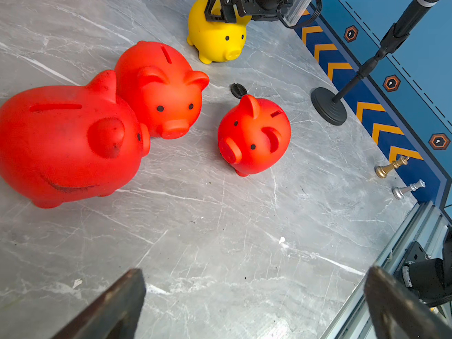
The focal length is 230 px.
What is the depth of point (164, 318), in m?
0.237
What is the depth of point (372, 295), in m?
0.093
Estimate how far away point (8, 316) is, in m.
0.188
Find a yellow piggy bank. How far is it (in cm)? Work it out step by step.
Pixel: (216, 35)
Edges: (188, 19), (243, 48)
Apparent size = sqrt((243 - 188)^2 + (48 - 19)^2) = 62 px
Physical size ≈ 11.0 cm
Distance = focal length * physical size / apparent size = 230 * 11.0 / 62 = 40.8 cm
